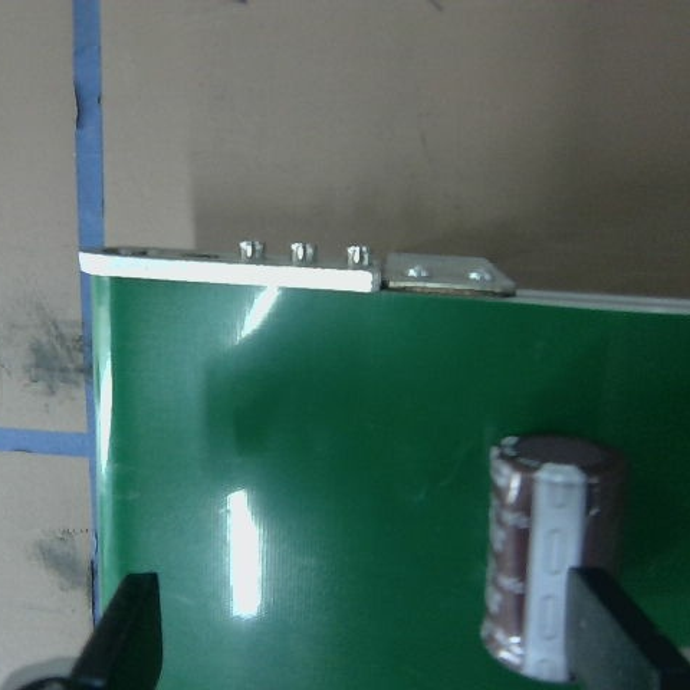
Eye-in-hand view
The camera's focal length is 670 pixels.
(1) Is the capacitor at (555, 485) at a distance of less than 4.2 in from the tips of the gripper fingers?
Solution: Yes.
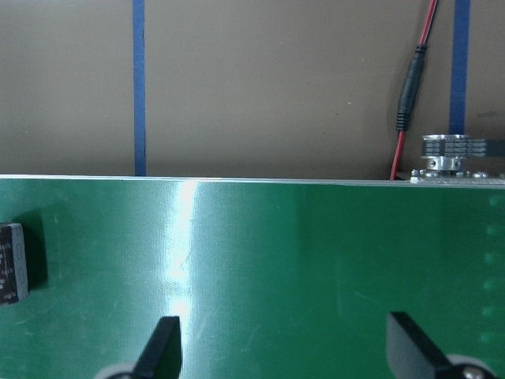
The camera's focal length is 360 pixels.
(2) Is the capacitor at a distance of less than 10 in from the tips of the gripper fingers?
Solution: Yes.
